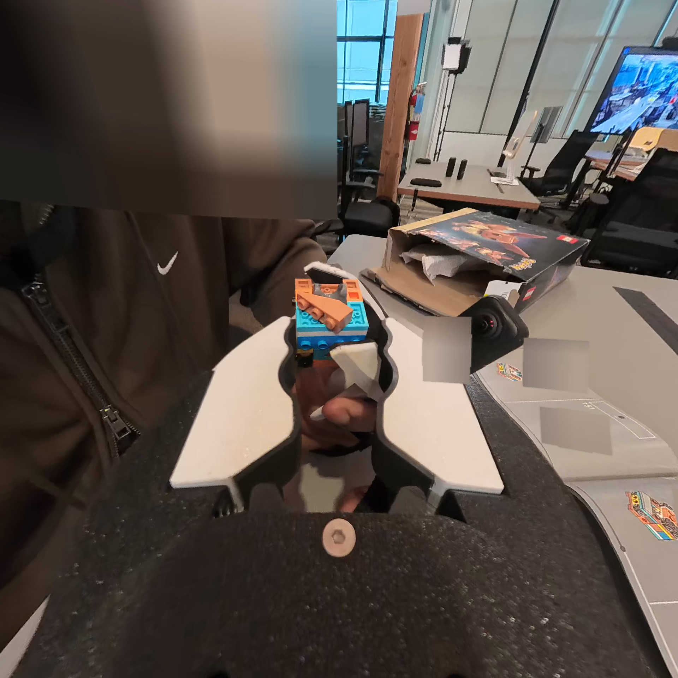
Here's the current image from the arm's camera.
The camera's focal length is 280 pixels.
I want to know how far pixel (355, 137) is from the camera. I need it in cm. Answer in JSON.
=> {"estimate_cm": 237.6}
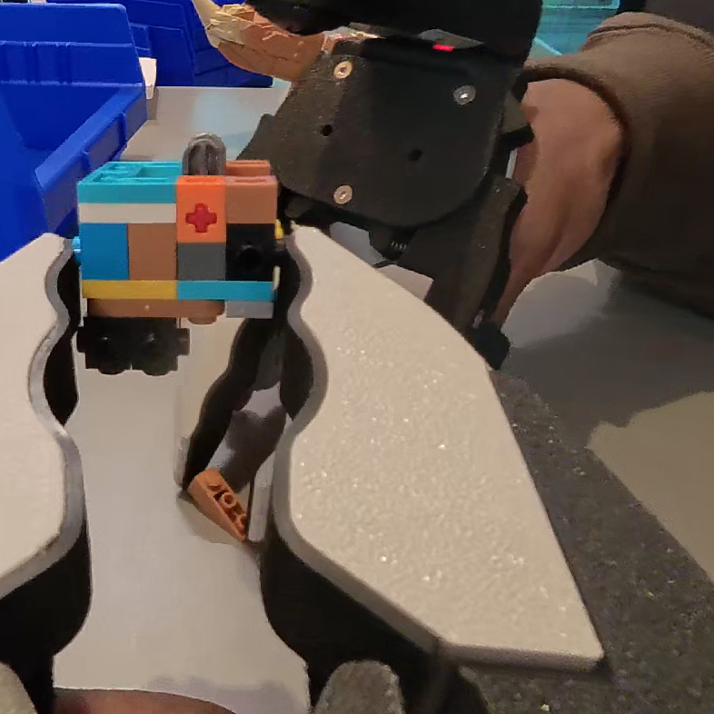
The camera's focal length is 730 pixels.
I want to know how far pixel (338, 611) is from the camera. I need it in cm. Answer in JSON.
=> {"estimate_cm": 7.2}
